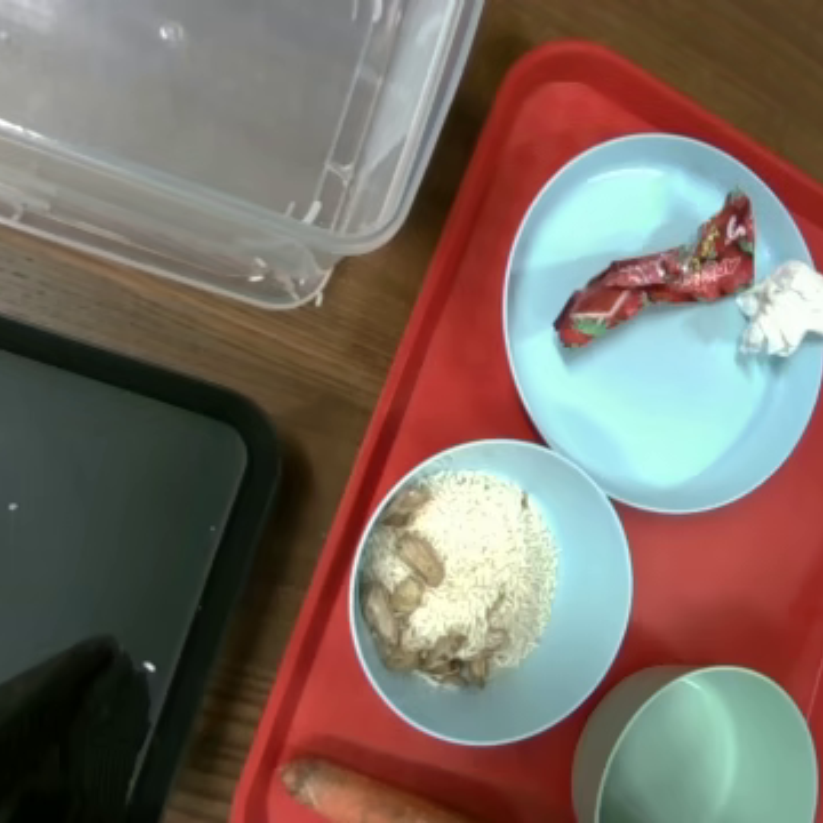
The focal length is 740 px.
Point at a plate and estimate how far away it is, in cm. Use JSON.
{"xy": [670, 412], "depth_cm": 37.6}
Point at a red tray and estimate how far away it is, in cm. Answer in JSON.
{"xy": [757, 572], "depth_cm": 39.6}
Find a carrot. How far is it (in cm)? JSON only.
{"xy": [321, 778], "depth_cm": 29.2}
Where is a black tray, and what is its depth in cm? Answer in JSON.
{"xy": [21, 483], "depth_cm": 27.1}
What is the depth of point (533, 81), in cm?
35.4
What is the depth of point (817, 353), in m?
0.39
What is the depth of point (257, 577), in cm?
30.4
